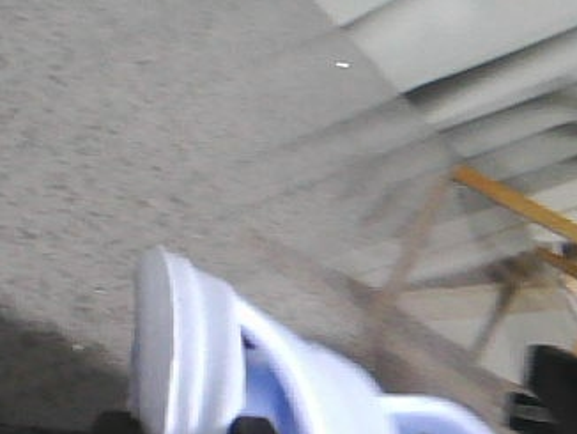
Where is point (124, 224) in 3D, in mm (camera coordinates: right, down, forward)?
(-62, 3, 328)

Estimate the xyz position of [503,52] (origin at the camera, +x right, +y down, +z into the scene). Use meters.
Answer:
(0.203, -0.157, 0.871)

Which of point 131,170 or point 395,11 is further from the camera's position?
point 395,11

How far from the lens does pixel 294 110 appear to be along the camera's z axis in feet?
1.852

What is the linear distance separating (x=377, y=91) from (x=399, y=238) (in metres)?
0.165

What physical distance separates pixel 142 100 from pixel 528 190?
944 mm

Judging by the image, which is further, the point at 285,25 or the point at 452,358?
the point at 452,358

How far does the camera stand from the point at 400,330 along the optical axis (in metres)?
0.630

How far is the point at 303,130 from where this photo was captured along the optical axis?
1.876ft

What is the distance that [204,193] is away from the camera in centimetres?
40.2

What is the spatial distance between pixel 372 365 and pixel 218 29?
0.224 meters

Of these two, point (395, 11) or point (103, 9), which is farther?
point (395, 11)

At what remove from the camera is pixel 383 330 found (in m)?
0.591

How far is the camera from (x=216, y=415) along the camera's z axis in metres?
0.109

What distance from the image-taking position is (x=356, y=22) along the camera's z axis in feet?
2.498

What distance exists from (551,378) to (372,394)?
0.238 metres

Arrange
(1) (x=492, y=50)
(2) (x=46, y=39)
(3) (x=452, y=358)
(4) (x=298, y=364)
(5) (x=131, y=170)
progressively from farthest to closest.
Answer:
(1) (x=492, y=50), (3) (x=452, y=358), (5) (x=131, y=170), (2) (x=46, y=39), (4) (x=298, y=364)

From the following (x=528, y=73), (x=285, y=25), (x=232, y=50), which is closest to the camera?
(x=232, y=50)

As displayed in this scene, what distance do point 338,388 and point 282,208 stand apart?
1.065 ft

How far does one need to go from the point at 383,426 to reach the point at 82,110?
19.2 centimetres

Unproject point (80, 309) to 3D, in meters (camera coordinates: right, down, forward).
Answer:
(-0.069, 0.031, 0.284)

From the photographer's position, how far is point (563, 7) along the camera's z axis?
818mm

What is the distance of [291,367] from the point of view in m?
0.153
